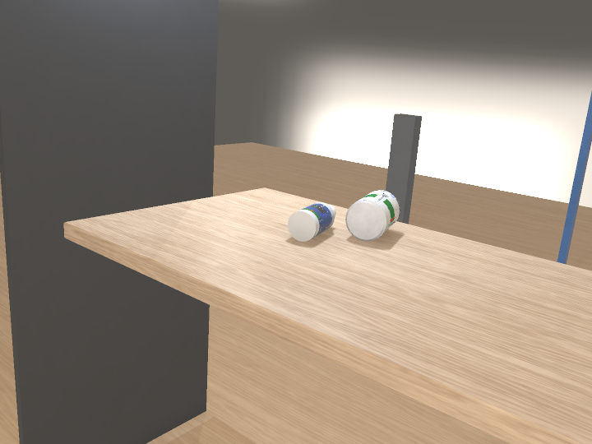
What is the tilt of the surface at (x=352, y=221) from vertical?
~0 deg
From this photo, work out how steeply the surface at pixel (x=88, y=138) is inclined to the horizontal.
~90 deg
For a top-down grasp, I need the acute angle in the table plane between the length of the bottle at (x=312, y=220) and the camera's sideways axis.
~64 deg
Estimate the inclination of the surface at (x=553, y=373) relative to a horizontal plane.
~0 deg
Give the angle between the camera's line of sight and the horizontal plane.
~15 deg
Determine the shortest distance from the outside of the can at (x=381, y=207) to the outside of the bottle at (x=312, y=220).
~1.0 in
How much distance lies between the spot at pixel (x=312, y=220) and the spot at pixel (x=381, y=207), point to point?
~4.8 in
